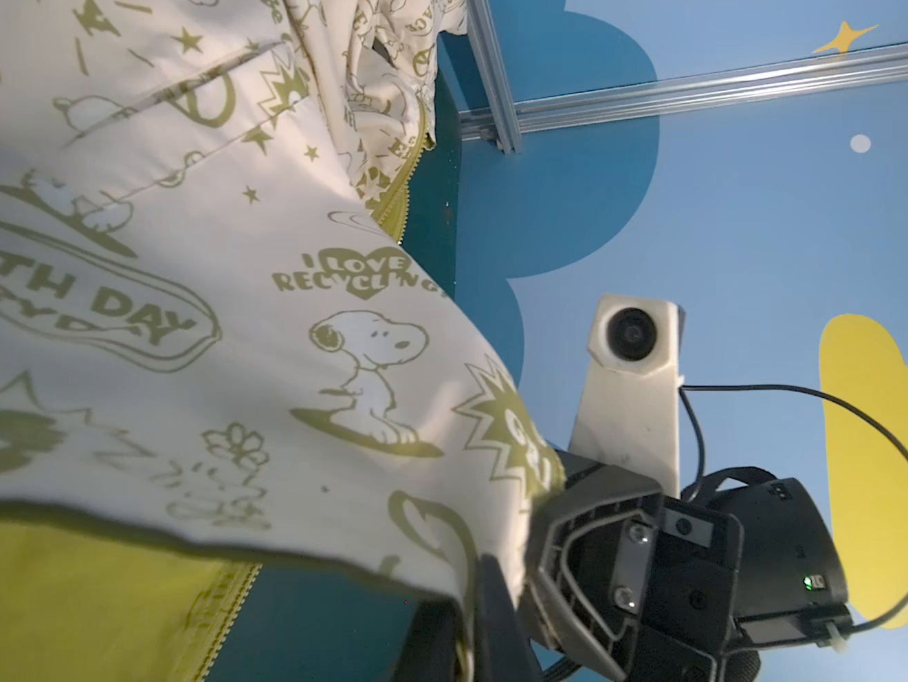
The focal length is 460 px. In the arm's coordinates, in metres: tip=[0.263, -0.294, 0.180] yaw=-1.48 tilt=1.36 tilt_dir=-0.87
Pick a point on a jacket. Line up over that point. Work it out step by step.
Jacket: pixel (315, 285)
Going straight down, the gripper lands at: (419, 575)
Gap right in the image ≈ 0.044 m (measured parallel to the ground, though from here the point appears left of the landing spot)
Gap up in the image ≈ 0.067 m
Image right, in the arm's axes = (cos(yaw), sin(yaw)) = (cos(-1.48), sin(-1.48)) = (0.091, -0.996)
Image up, in the arm's axes = (-sin(yaw), cos(yaw)) = (0.996, 0.091)
Move = gap right × image right + gap up × image up = 0.044 × (0.091, -0.996) + 0.067 × (0.996, 0.091) = (0.071, -0.038) m
New position = tip + move = (0.263, -0.294) + (0.071, -0.038) = (0.334, -0.332) m
Distance to move = √(0.071² + (-0.038)²) = 0.081 m
Already lined up (within 0.02 m)? 0.081 ≥ 0.02, so no
